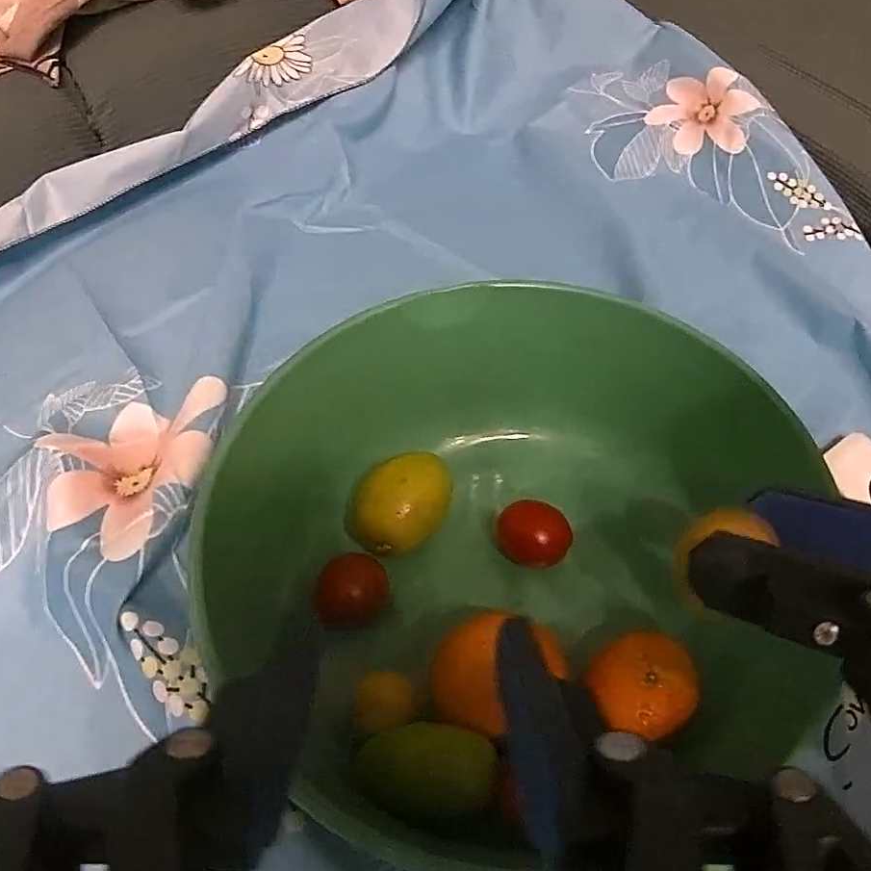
If you kept only the pixel columns with index above width / 2, would the part of the green bowl seen at (579,400) still be visible? Answer: yes
Suppose the image is mirrored across its vertical midline. Is the green bowl seen at (579,400) then right or left of centre? Answer: left
